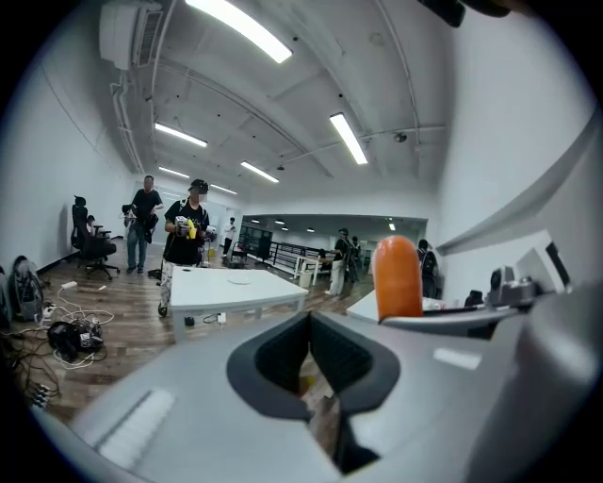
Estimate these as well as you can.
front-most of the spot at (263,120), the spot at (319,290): The spot at (263,120).
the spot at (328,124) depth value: 2.2 meters.
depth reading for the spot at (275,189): 5.6 meters.
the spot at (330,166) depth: 3.6 meters.
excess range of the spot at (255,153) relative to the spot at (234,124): 1.1 meters.
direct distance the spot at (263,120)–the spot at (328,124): 1.2 meters.
